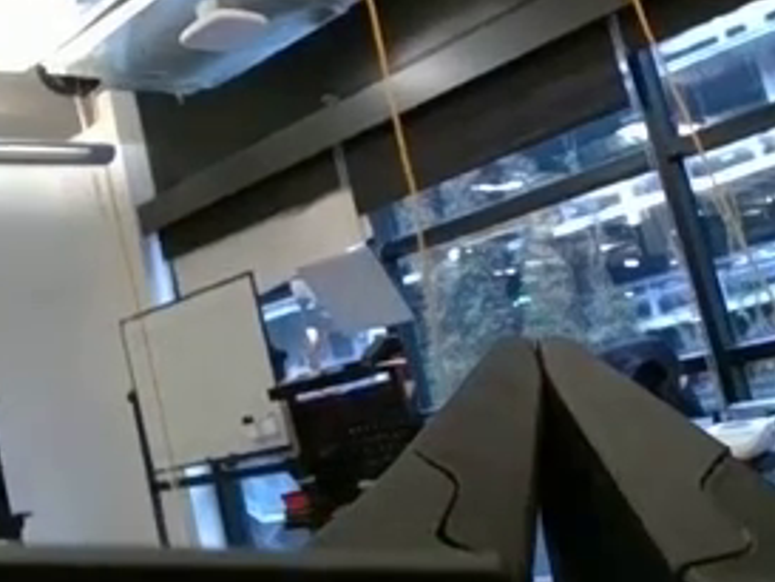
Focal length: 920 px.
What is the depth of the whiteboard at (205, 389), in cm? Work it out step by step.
True size ~ 77.1 cm
Edge pixels: (184, 296), (221, 454)
Size in pixels = sqrt((221 - 184)**2 + (454 - 296)**2) = 162 px
Depth = focal length * true size / size in pixels = 920 * 77.1 / 162 = 437.9 cm
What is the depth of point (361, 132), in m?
4.21
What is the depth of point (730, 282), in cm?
344.0
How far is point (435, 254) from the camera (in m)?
4.07
